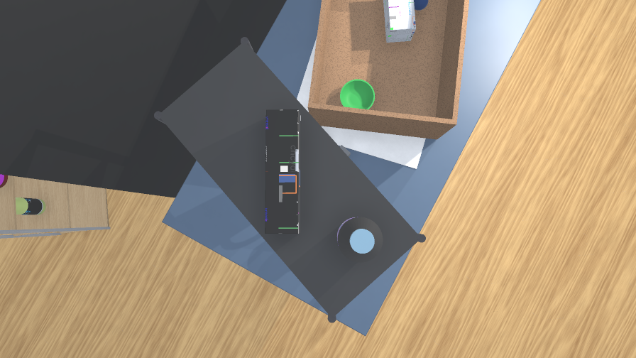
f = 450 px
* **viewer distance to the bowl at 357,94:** 1077 millimetres
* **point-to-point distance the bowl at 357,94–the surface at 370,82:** 45 millimetres
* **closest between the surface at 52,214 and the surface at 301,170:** the surface at 301,170
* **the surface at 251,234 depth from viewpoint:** 1065 millimetres
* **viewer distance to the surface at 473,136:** 1802 millimetres
